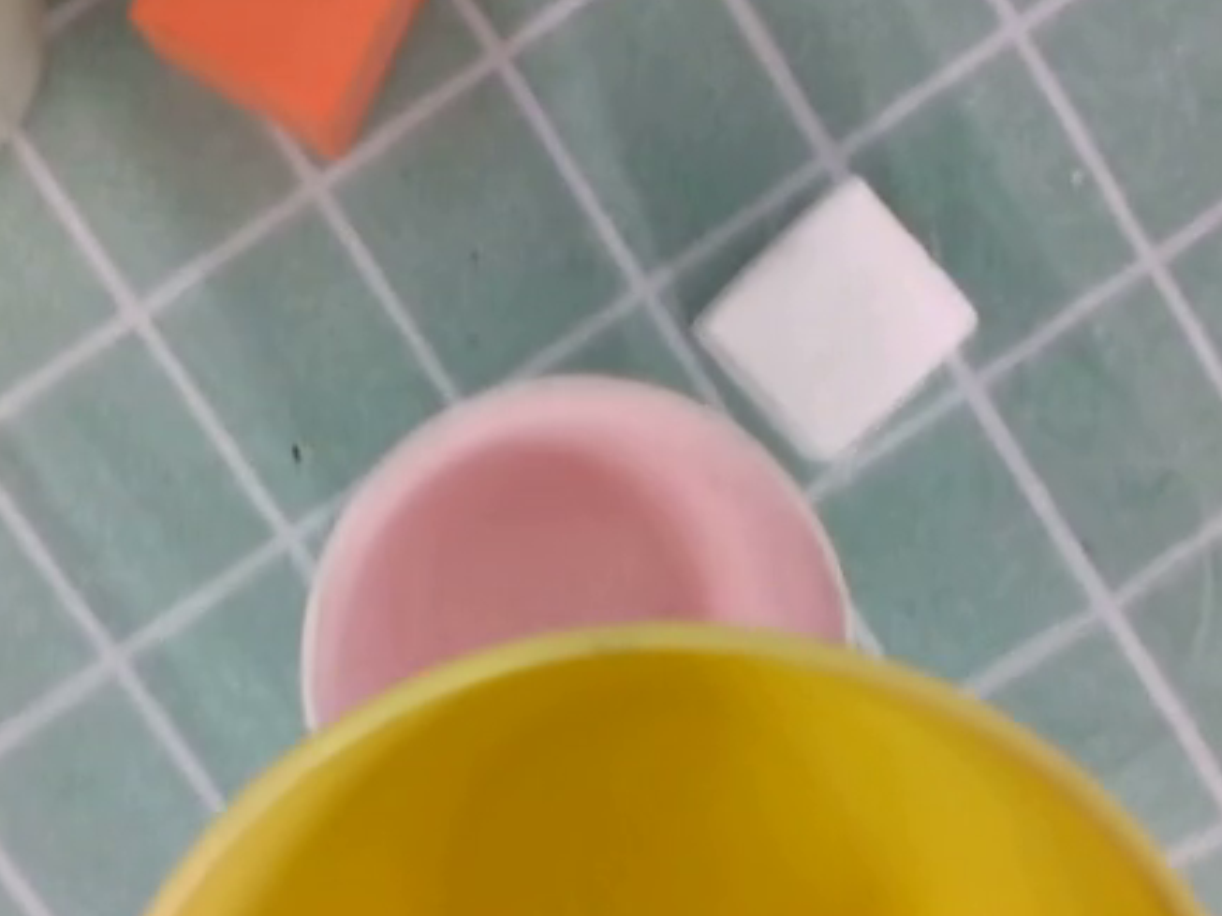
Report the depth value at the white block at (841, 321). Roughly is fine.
Approximately 0.31 metres
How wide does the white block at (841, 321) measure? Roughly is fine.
Approximately 0.04 metres
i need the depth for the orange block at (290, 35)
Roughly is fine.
Approximately 0.29 metres
